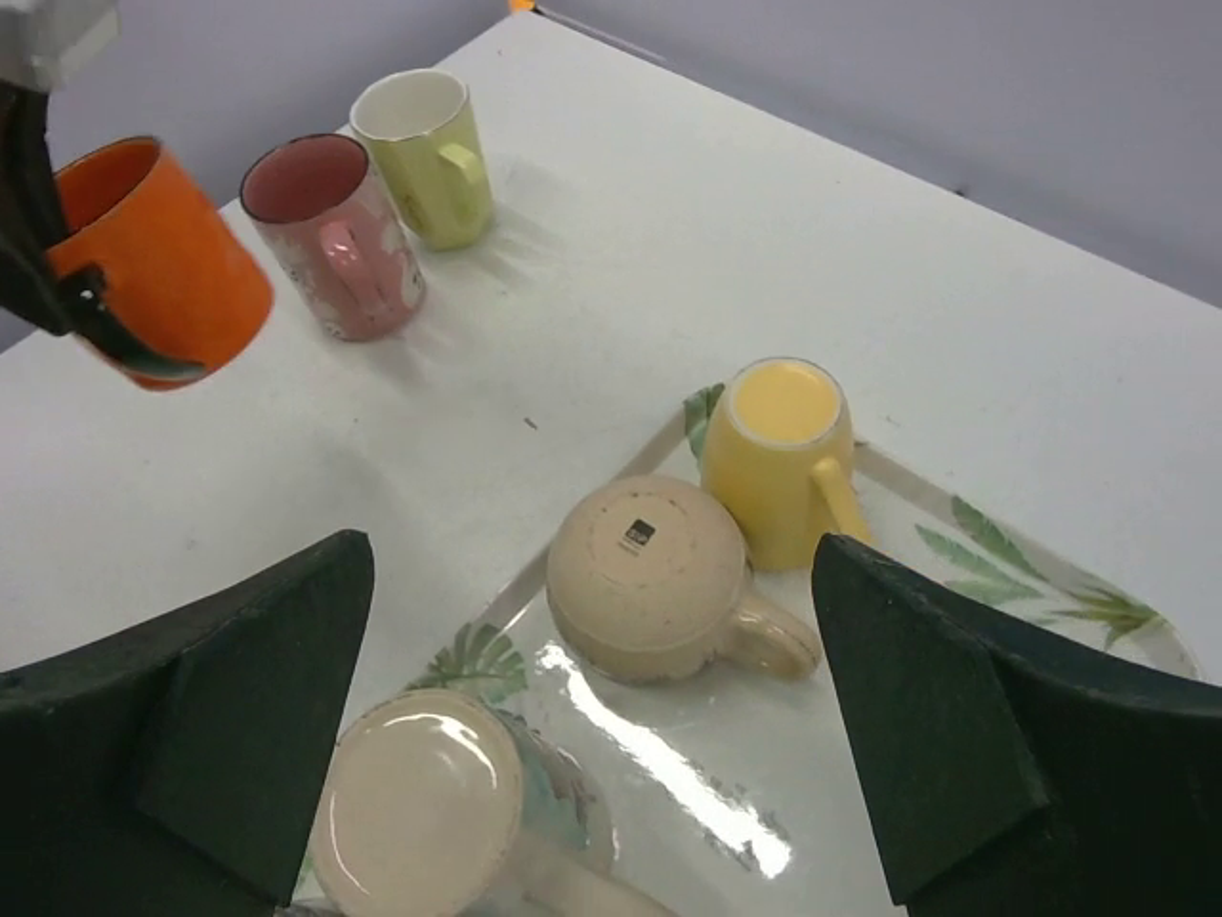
To grasp the yellow mug seen at <778, 440>, the gripper must open about 7.5 cm.
The orange mug seen at <184, 287> lies at roughly 32.1 cm from the camera.
